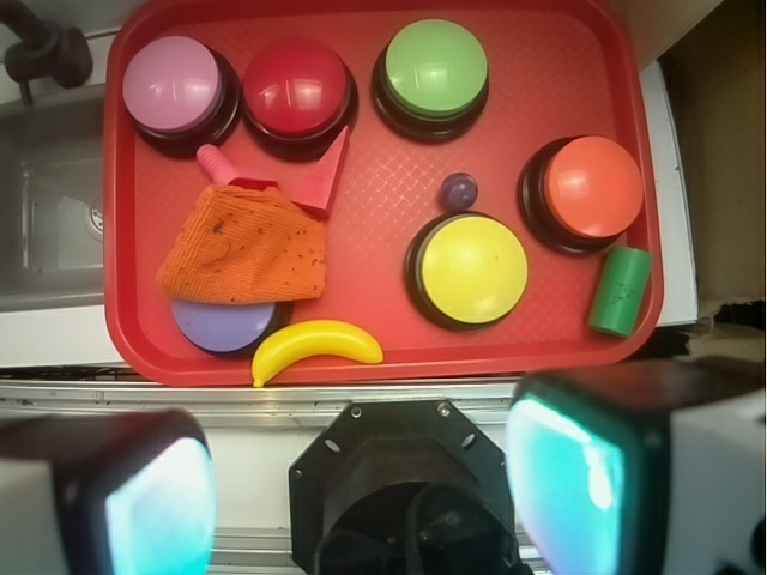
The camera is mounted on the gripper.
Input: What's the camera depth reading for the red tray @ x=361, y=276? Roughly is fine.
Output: approximately 290 mm
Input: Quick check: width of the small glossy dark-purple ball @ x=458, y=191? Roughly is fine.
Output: approximately 26 mm
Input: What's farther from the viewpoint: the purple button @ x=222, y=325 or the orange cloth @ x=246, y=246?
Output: the purple button
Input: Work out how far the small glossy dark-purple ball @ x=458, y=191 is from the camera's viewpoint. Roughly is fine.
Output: approximately 268 mm
